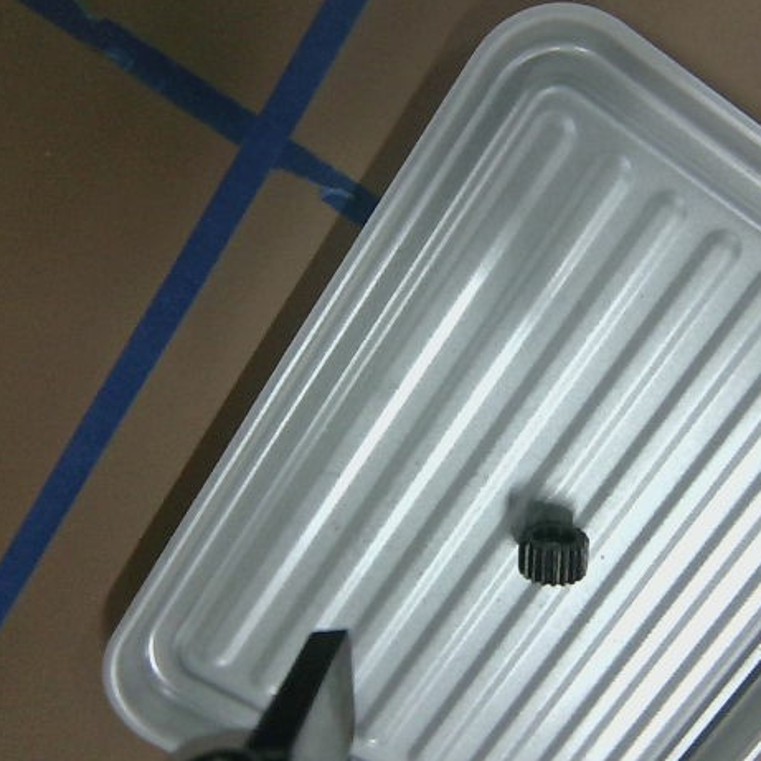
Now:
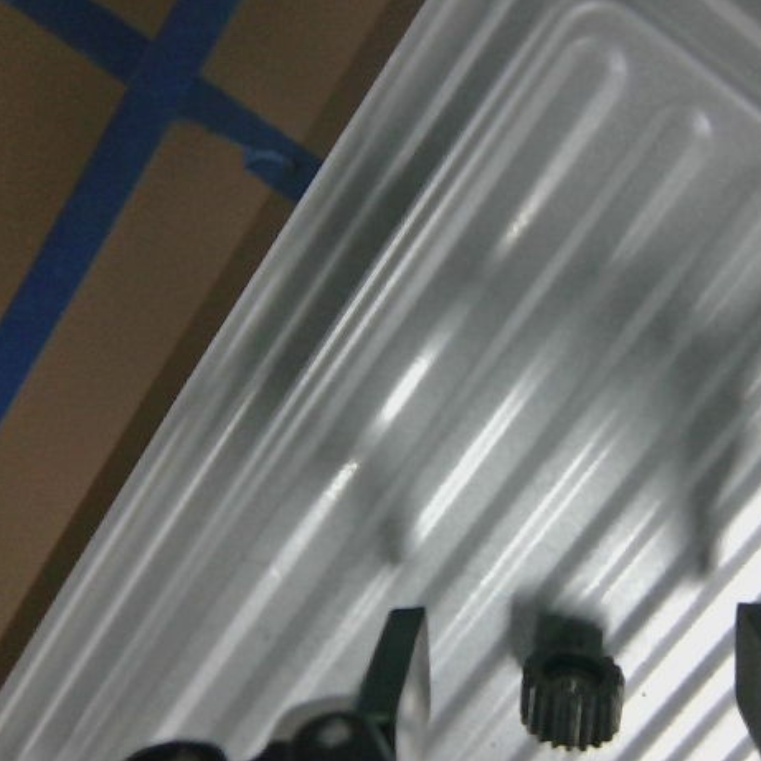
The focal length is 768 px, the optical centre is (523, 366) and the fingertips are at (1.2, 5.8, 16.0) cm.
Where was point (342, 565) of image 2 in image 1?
[390, 473]
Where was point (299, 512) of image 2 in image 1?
[360, 435]
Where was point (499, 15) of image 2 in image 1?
[492, 96]
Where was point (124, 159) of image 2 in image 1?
[237, 197]
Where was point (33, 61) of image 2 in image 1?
[173, 132]
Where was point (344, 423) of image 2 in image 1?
[391, 370]
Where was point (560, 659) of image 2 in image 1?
[544, 530]
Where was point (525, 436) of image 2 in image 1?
[517, 375]
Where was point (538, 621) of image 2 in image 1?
[528, 507]
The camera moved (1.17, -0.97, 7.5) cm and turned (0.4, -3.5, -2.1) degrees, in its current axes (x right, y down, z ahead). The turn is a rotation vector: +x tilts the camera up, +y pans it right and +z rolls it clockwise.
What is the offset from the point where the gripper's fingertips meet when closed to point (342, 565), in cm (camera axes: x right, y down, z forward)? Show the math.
Same point in image 1: (390, 473)
Lens distortion: small
Corrected for the turn = (390, 473) rotated by (-0.4, 3.5, 2.1) degrees = (434, 473)
Parallax in x = 434 - 342 = 92 px
Pixels from centre = 434 - 523 = -89 px
Depth = (focal length · move right - pixels from centre · move ahead) / parallax = (768 · 1.17 - (-89) · 7.5) / 92 = (898.56 - (-667.5)) / 92 = 1566.06 / 92 = 17.0 cm
Right of the camera = (x - centre x) · depth / focal length = (342 - 523) · 17.0 / 768 = -4.0 cm
Down from the camera = (y - centre y) · depth / focal length = (565 - 366) · 17.0 / 768 = 4.4 cm
From the fingertips = (right, down, depth) - fingertips = (-4.0, 4.4, 17.0) - (1.2, 5.8, 16.0) = (-5.2, -1.4, 1.0) cm
Is that point where the fingertips would close? no
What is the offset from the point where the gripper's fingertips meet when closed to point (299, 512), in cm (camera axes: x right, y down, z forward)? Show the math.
Same point in image 1: (360, 435)
Lens distortion: small
Corrected for the turn = (360, 435) rotated by (-0.4, 3.5, 2.1) degrees = (406, 435)
Parallax in x = 406 - 299 = 107 px
Pixels from centre = 406 - 523 = -117 px
Depth = (focal length · move right - pixels from centre · move ahead) / parallax = (768 · 1.17 - (-117) · 7.5) / 107 = (898.56 - (-877.5)) / 107 = 1776.06 / 107 = 16.6 cm
Right of the camera = (x - centre x) · depth / focal length = (299 - 523) · 16.6 / 768 = -4.8 cm
Down from the camera = (y - centre y) · depth / focal length = (512 - 366) · 16.6 / 768 = 3.2 cm
From the fingertips = (right, down, depth) - fingertips = (-4.8, 3.2, 16.6) - (1.2, 5.8, 16.0) = (-6.0, -2.6, 0.6) cm
Is that point where the fingertips would close? no
